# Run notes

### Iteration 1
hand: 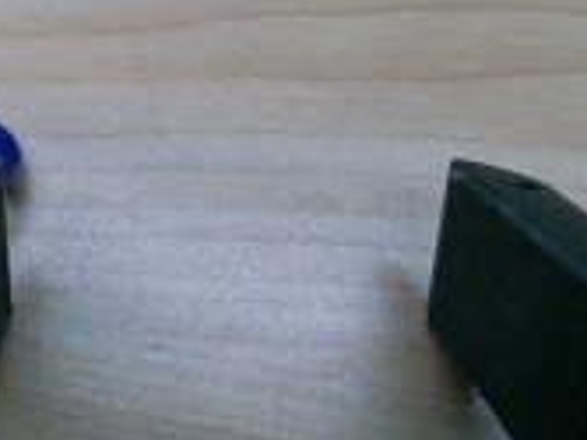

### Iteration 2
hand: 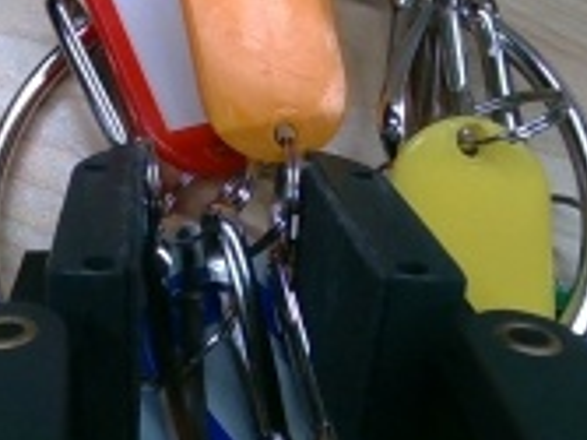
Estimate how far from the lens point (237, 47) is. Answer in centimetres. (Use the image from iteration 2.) 9.6 cm
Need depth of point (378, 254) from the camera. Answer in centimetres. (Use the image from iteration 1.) 11.6 cm
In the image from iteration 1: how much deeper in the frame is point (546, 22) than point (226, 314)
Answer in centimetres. 3.4 cm
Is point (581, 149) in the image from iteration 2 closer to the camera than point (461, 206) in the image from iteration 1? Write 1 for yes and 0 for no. 0
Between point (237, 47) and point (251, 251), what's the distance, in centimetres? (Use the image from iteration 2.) 2.6 cm
